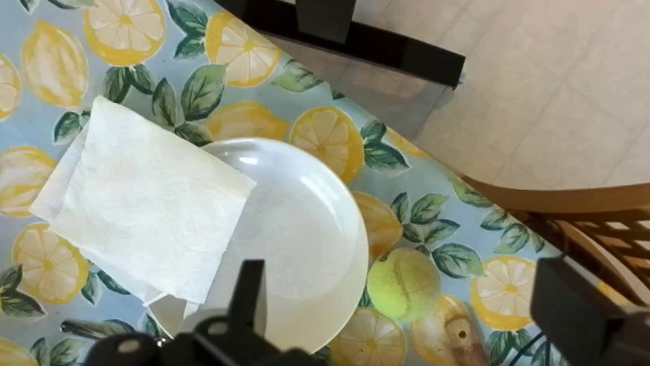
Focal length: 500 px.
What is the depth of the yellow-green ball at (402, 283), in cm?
50.0
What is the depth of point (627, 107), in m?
1.232
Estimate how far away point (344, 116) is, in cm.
49.1
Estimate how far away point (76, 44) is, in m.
0.491
